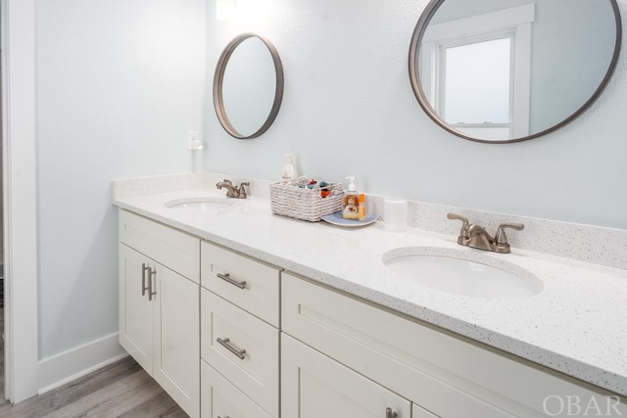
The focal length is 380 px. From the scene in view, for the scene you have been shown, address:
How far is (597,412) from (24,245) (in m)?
2.07

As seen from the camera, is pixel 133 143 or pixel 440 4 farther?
pixel 133 143

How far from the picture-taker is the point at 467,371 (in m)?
0.71

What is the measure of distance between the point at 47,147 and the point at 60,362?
1035mm

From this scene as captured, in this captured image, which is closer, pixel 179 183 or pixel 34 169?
pixel 34 169

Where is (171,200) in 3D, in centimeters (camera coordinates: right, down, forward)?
(-72, -4, 195)

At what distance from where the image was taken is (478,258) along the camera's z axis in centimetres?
111

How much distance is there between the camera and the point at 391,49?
1.42 m

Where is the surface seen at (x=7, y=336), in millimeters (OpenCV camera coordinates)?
(-1401, 583, 1752)

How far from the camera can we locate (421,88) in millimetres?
1346

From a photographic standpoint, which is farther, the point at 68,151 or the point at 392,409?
the point at 68,151

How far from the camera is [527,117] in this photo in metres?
1.13

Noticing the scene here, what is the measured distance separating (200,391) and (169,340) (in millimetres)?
270

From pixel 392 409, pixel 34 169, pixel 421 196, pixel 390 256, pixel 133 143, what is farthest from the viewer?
pixel 133 143

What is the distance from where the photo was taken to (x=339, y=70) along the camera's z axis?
1.60 meters

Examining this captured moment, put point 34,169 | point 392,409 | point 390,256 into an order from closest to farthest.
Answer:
point 392,409 → point 390,256 → point 34,169

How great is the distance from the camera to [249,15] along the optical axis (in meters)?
1.99

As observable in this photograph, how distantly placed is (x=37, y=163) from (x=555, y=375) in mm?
2022

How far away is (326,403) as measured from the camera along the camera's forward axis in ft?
3.19

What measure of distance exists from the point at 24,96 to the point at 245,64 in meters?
1.00

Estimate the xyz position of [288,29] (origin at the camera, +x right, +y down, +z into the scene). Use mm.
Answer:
(-118, -846, 1808)

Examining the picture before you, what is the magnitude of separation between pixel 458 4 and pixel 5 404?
246cm

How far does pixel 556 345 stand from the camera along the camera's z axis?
2.04 feet
